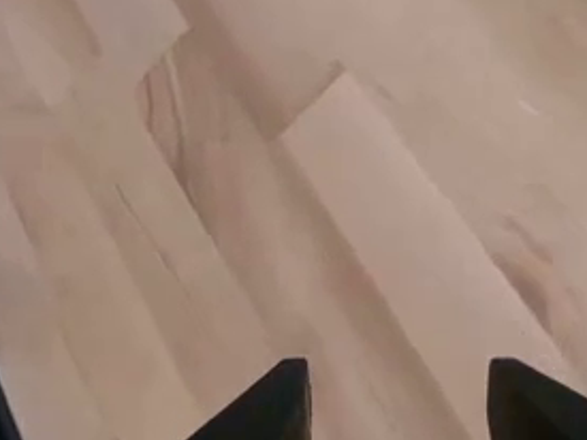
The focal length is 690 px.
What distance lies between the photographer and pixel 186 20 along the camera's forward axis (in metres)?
0.335

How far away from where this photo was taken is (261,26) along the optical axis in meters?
0.311

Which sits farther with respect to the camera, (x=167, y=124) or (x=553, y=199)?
(x=167, y=124)

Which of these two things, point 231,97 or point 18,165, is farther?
point 18,165

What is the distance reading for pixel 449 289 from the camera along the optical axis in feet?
0.805

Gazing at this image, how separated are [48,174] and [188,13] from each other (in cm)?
11.3

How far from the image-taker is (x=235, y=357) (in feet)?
0.947

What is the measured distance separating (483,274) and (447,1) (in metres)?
0.106

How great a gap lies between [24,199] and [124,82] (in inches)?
3.40

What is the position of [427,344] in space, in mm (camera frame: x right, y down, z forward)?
(49, 45, 246)

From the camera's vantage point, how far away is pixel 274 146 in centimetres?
29.7

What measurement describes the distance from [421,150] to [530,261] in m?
0.060

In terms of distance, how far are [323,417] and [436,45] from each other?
0.149 metres

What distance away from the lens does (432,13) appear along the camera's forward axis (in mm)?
268

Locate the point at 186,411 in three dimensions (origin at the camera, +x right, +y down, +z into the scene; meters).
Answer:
(-0.046, 0.083, 0.297)

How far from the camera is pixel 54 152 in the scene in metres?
0.369

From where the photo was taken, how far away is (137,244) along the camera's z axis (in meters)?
0.328

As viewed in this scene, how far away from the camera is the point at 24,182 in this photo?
0.379m

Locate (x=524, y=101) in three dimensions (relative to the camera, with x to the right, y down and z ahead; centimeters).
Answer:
(8.2, -4.2, 24.3)

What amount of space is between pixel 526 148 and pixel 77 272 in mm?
222

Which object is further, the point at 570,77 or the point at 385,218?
the point at 385,218

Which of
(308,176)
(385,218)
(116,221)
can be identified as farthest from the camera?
(116,221)

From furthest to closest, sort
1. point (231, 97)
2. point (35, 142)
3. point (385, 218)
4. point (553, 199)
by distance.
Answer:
point (35, 142)
point (231, 97)
point (385, 218)
point (553, 199)
